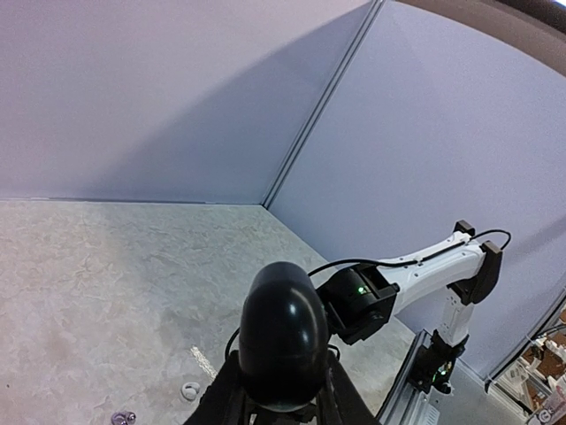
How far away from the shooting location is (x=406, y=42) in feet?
2.828

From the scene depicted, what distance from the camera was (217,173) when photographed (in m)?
0.887

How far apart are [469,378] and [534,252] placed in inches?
16.43

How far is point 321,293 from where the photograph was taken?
361 mm

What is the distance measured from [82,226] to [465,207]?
3.188 feet

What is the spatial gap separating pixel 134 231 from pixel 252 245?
324mm

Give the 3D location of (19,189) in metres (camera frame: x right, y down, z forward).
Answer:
(-0.534, -0.039, 0.454)

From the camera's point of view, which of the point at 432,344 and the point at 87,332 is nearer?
the point at 87,332

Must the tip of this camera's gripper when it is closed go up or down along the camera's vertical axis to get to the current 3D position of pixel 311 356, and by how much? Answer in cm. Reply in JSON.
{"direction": "up", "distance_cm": 1.7}

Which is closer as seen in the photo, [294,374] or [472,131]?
[294,374]

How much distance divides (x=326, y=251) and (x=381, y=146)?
402 millimetres

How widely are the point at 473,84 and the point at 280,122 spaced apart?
63.9cm

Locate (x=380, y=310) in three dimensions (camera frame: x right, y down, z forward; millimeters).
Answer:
(114, 116, 317)

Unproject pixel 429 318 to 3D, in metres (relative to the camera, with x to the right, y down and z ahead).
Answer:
(0.468, 0.345, 0.825)

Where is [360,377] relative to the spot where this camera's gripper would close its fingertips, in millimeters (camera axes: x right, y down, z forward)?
(160, 287, 433)

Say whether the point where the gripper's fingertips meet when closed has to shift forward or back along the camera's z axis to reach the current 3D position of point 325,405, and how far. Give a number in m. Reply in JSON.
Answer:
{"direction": "back", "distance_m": 0.022}

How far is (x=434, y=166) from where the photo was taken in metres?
0.827

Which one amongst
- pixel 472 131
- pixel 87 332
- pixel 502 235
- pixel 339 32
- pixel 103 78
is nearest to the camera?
pixel 87 332

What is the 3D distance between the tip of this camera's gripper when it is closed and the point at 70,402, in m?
0.328

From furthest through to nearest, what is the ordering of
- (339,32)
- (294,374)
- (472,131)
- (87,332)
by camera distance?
(339,32), (472,131), (87,332), (294,374)

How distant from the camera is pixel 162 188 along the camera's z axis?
29.86 inches

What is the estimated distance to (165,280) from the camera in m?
0.518

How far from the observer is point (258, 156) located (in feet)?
3.212

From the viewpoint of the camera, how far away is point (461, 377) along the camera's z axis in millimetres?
666

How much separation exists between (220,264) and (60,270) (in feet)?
1.142

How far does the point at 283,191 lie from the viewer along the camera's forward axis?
3.747 feet

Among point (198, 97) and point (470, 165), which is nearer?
point (198, 97)
